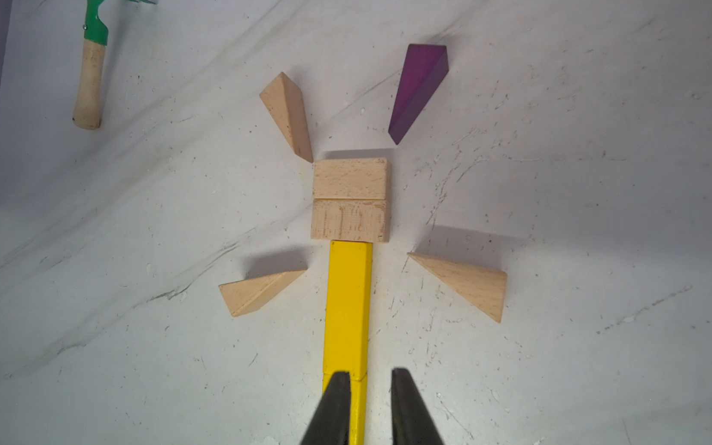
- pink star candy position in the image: No pink star candy visible
- estimated depth of the purple wedge (millimeters): 206
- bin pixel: Not in the image
- can see the yellow stem: Yes
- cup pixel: No cup in this image
- far object the tabletop at column 606, row 394 vs the spot at pixel column 304, row 54: spot at pixel column 304, row 54
